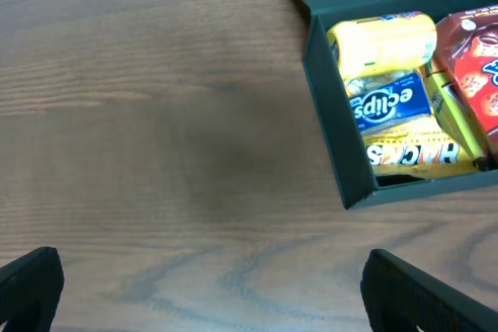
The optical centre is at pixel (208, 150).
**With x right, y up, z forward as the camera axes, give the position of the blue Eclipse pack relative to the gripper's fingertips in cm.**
(17.4, 7.7, 21.7)

